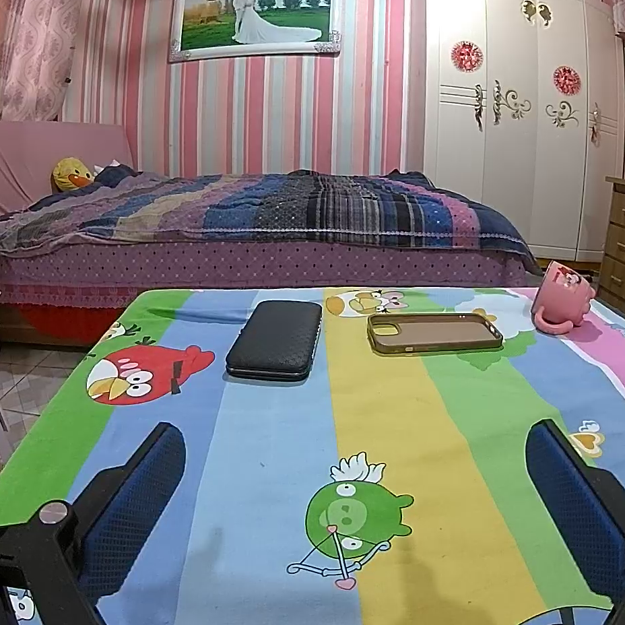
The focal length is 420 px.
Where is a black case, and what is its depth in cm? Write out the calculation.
Pixel: (276, 341)
Endpoints: (238, 337), (316, 343)
Span in the image = sqrt((316 - 238)**2 + (343 - 337)**2) = 78 px
True span ~ 8.1 cm
Distance = focal length * true span / span in the image = 420 * 8.1 / 78 = 43.6 cm
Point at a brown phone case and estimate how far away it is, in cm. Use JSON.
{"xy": [421, 333], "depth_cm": 47.1}
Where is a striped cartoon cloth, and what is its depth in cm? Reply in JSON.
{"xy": [354, 564], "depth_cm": 19.8}
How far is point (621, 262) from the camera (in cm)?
202.3
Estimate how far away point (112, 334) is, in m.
0.441
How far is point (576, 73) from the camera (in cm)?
228.6
